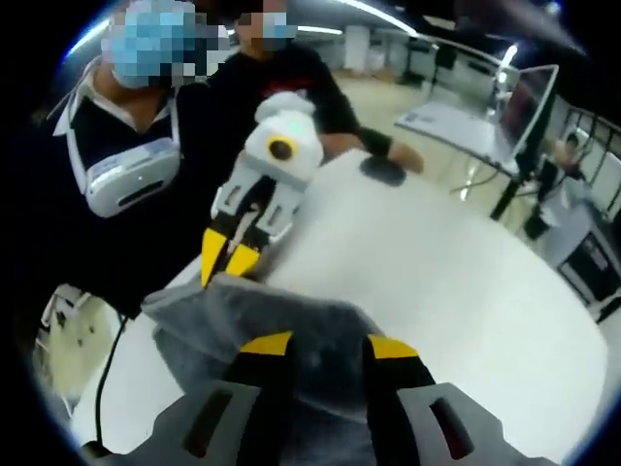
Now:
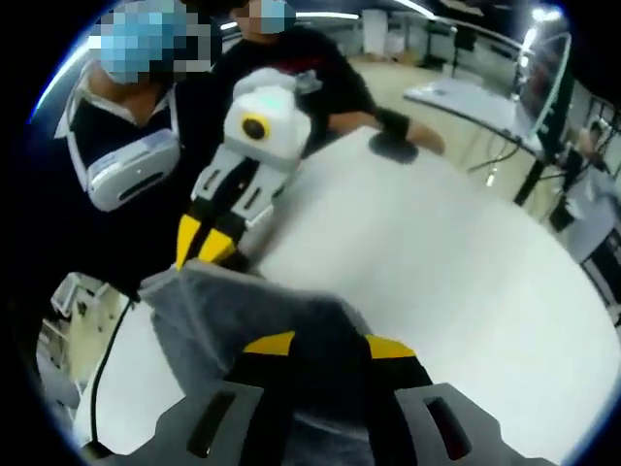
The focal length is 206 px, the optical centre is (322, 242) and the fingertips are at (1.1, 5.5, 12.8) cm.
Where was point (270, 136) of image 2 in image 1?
[294, 158]
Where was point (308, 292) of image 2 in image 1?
[324, 300]
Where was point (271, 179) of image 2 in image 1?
[289, 197]
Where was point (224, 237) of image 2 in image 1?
[252, 252]
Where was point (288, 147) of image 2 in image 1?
[310, 168]
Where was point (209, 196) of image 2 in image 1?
[232, 211]
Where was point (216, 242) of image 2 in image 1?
[244, 256]
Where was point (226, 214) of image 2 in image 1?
[251, 229]
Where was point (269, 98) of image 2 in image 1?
[292, 122]
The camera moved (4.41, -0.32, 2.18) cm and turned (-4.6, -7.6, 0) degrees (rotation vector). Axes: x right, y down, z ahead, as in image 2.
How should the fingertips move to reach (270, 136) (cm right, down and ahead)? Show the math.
Same point in image 1: (294, 158)
Lens distortion: too large to triangulate
Estimated depth ≈ 15.1 cm
Right of the camera ≈ -4.4 cm
Down from the camera ≈ -8.8 cm
Offset = (right, down, depth) - fingertips = (-4.4, -8.8, 15.1) - (1.1, 5.5, 12.8) = (-5.5, -14.3, 2.3) cm
Between the fingers? no
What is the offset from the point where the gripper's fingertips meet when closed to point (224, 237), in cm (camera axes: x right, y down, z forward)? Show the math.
Same point in image 1: (252, 252)
Lens distortion: too large to triangulate
Estimated depth ≈ 16.3 cm
Right of the camera ≈ -8.4 cm
Down from the camera ≈ -0.4 cm
Offset = (right, down, depth) - fingertips = (-8.4, -0.4, 16.3) - (1.1, 5.5, 12.8) = (-9.5, -5.9, 3.5) cm
Between the fingers? no
